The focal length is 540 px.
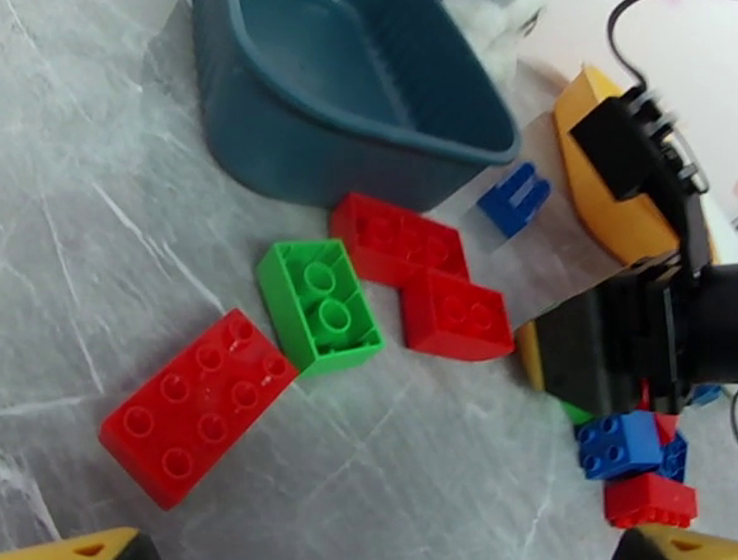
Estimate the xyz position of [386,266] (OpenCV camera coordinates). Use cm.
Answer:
(0.8, -0.6, 23.1)

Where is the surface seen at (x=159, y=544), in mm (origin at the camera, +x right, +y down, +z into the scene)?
(-65, 80, 139)

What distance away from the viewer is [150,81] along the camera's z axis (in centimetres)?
23.6

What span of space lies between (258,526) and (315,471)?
0.031 meters

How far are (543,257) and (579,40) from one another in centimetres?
35.8

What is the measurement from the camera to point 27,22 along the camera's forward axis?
0.686 feet

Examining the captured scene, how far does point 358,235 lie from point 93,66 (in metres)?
0.159

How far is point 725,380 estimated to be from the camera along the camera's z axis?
20.0cm

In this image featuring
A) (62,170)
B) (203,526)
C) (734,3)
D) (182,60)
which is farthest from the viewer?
(734,3)

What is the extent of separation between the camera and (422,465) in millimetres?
208

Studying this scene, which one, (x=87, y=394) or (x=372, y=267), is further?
(x=372, y=267)

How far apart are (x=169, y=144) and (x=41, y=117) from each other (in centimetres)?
6.4

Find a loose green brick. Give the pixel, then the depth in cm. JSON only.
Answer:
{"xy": [319, 302], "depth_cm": 20.1}

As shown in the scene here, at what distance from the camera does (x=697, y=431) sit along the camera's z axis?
1.199 ft

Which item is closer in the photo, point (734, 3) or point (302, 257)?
point (302, 257)

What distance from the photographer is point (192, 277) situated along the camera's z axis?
197 millimetres

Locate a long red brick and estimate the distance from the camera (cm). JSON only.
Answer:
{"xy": [196, 404], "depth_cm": 15.4}

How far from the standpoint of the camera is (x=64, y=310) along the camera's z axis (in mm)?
160

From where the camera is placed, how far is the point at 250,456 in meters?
0.172
